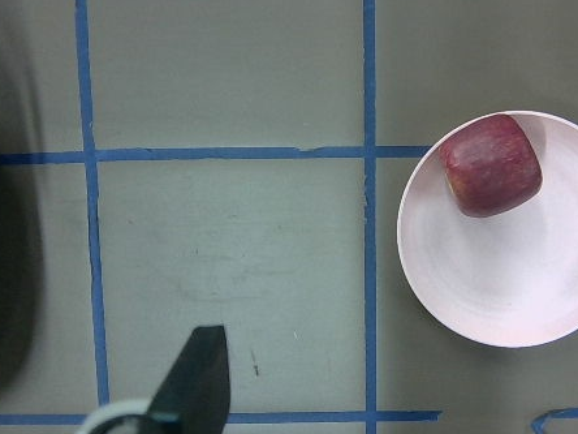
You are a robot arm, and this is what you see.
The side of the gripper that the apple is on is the right.
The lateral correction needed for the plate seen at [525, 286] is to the right.
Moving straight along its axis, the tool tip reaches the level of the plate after 36 centimeters.
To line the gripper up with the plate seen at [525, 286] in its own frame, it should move 12 centimeters to the right and 12 centimeters down.
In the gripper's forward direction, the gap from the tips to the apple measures 29 centimeters.
